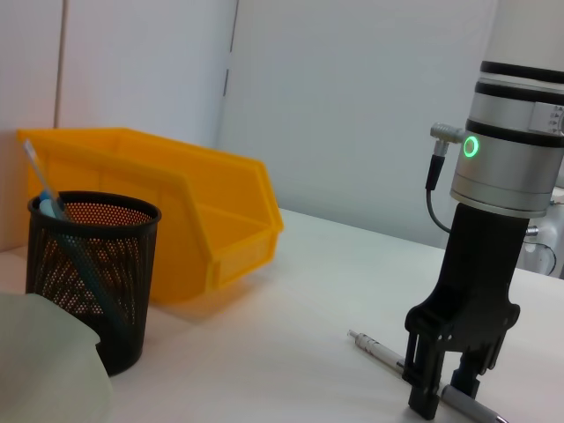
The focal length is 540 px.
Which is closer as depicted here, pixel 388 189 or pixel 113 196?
pixel 113 196

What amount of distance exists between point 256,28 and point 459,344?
670 mm

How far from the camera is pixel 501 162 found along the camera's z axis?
0.965 feet

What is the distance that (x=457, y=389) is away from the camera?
38.4 cm

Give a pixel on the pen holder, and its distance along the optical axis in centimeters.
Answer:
(84,274), 32.7 centimeters

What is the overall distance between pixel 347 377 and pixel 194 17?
0.556 meters

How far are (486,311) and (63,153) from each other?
36.0 cm

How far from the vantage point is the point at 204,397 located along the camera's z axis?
34.6 centimetres

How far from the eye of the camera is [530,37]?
0.931 ft

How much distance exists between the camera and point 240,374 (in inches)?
14.91

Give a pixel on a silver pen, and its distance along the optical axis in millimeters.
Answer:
(378,350), 433 millimeters

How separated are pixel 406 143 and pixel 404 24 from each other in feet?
0.571

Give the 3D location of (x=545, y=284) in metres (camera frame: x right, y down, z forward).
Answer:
(0.354, 0.092, 0.710)

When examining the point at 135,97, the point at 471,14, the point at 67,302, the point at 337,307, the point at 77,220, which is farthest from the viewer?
the point at 471,14

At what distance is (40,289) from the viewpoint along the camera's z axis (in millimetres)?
333

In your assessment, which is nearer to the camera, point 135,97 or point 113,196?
point 113,196

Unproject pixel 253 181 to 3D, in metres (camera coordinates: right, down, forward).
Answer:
(-0.023, -0.033, 0.540)

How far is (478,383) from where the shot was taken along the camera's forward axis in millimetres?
385

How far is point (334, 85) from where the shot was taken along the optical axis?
84.7 centimetres
